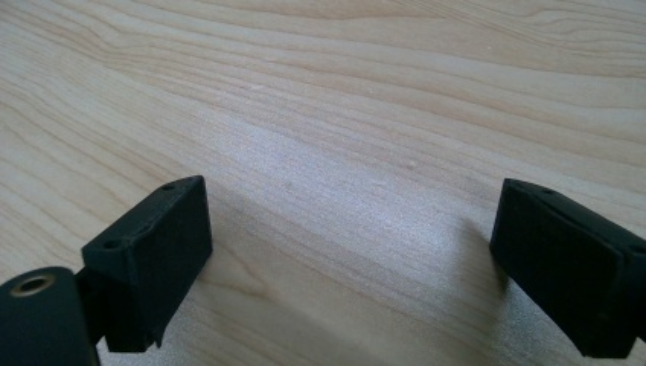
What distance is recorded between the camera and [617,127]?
0.402ft

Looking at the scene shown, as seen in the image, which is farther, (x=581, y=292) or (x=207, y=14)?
(x=207, y=14)

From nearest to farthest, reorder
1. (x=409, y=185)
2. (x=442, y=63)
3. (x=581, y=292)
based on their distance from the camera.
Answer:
(x=581, y=292) → (x=409, y=185) → (x=442, y=63)

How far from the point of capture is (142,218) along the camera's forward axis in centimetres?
6.7

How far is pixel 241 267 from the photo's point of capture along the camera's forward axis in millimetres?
98

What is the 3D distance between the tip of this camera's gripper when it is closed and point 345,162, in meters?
0.016

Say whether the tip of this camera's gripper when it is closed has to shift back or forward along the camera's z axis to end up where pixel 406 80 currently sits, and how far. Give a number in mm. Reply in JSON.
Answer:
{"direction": "forward", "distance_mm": 18}

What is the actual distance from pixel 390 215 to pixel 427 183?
0.058 ft

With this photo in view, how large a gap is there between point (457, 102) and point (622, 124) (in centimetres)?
6.1

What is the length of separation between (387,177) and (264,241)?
4.6 cm

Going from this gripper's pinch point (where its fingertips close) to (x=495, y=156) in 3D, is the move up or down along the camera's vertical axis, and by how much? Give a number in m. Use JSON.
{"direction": "up", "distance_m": 0.018}

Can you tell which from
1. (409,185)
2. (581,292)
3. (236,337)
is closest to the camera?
(581,292)

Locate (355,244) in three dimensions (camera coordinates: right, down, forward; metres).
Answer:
(0.010, 0.019, 0.101)

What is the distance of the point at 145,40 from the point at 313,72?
0.239 feet

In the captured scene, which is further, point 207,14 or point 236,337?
point 207,14

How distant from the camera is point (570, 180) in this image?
11.2 centimetres

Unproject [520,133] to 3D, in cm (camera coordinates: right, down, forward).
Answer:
(7.3, -1.9, 12.0)

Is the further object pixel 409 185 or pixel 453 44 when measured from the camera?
pixel 453 44

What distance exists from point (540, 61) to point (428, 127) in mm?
61

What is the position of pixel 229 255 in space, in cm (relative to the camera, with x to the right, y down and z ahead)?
(-2.8, 2.2, 9.9)

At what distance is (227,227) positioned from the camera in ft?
0.339

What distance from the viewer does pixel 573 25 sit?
0.146 m

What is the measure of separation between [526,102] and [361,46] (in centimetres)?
6.8

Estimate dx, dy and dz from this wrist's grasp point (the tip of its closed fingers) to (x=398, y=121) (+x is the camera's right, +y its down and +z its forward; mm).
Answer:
(19, -31, 9)

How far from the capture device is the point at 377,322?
0.092 meters

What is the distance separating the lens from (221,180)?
110mm

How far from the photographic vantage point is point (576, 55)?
13.8cm
